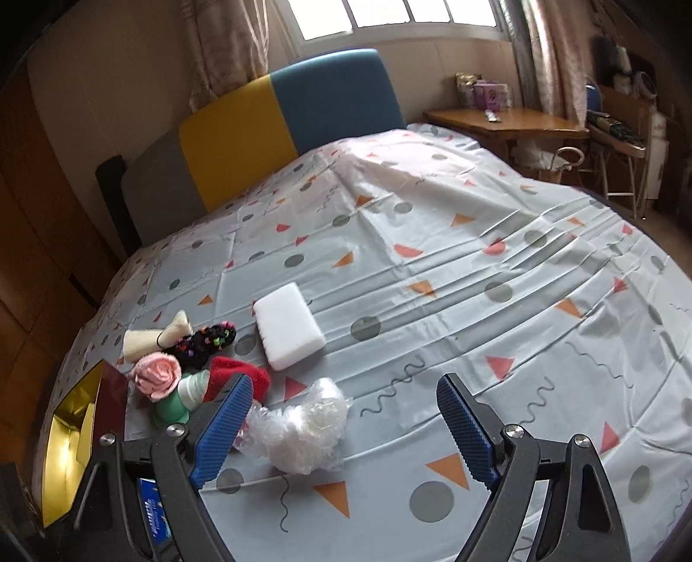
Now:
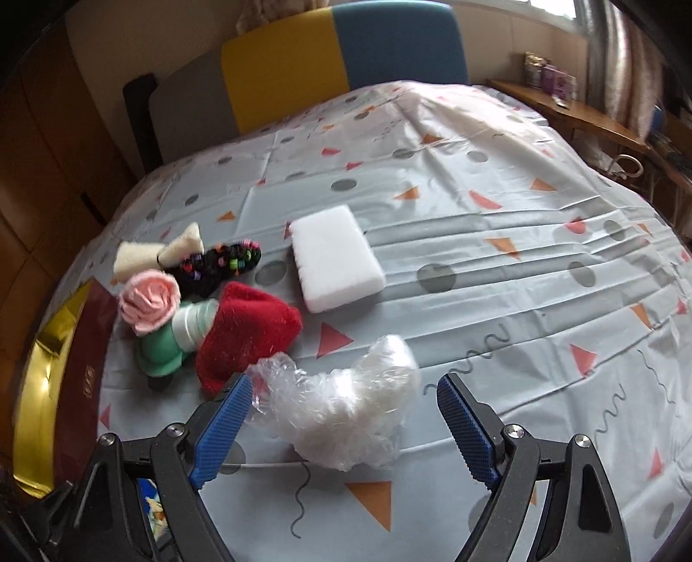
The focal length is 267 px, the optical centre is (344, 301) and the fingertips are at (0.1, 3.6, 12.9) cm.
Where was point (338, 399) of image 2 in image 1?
[289, 423]
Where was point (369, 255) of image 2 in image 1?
[311, 322]
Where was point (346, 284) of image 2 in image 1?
[297, 347]
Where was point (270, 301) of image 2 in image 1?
[245, 367]
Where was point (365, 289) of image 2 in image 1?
[311, 348]
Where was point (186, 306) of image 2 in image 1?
[186, 377]
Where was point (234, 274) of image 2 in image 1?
[218, 349]
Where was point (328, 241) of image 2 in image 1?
[281, 316]
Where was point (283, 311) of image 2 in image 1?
[254, 372]
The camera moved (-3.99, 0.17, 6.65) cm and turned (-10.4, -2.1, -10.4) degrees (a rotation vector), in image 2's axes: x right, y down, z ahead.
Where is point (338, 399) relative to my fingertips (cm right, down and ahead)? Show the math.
Match in image 1: (289, 423)
Lens distortion: too large to triangulate
Depth by eye ~ 11.2 cm
Right of the camera ~ -0.2 cm
Down from the camera ~ 4.3 cm
From the fingertips = (right, down, depth) - fingertips = (-0.2, 4.3, 11.2) - (0.1, 3.6, 12.9) = (-0.3, 0.7, -1.7) cm
If I closed now, would that point be between the fingertips? yes
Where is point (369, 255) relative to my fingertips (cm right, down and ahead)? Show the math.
Match in image 1: (311, 322)
Lens distortion: small
Corrected for the turn = (311, 322) rotated by (10.4, 2.1, 10.4) degrees = (322, 268)
Shift in x = 322 - 369 = -47 px
Pixels from centre = 322 - 344 = -22 px
Depth = (focal length * move right - pixels from centre * move ahead) / shift = (267 * (-3.99) - (-22) * 6.65) / (-47) = (-1065.33 - (-146.3)) / (-47) = -919.03 / (-47) = 19.6 cm
Right of the camera = (x - centre x) * depth / focal length = (369 - 344) * 19.6 / 267 = 1.8 cm
Down from the camera = (y - centre y) * depth / focal length = (255 - 301) * 19.6 / 267 = -3.4 cm
From the fingertips = (right, down, depth) - fingertips = (1.8, -3.4, 19.6) - (0.1, 3.6, 12.9) = (1.7, -7.0, 6.7) cm
If I closed now, would that point be between the fingertips? no
